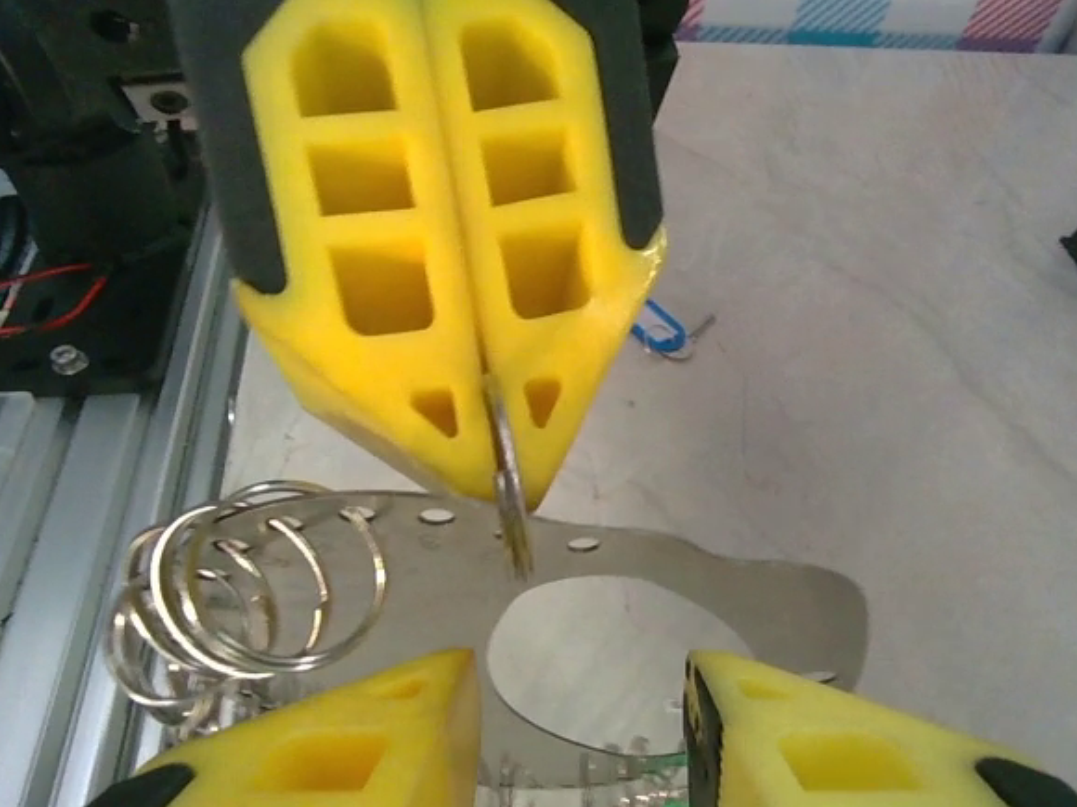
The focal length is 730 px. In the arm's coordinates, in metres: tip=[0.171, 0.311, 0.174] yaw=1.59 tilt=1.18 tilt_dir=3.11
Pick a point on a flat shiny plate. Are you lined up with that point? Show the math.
Flat shiny plate: at (777, 598)
Going straight down, the gripper lands: below the image
Gap right in the image ≈ 0.098 m
Gap up in the image ≈ 0.099 m
Image right, in the arm's axes = (cos(yaw), sin(yaw)) = (cos(1.59), sin(1.59)) = (-0.019, 1.000)
Image up, in the arm's axes = (-sin(yaw), cos(yaw)) = (-1.000, -0.019)
Move = gap right × image right + gap up × image up = 0.098 × (-0.019, 1.000) + 0.099 × (-1.000, -0.019) = (-0.101, 0.096) m
Target = tip + move = (0.171, 0.311) + (-0.101, 0.096) = (0.070, 0.407) m
Distance to move = √((-0.101)² + 0.096²) = 0.139 m
Lined up (within 0.02 m)? 0.139 ≥ 0.02, so no
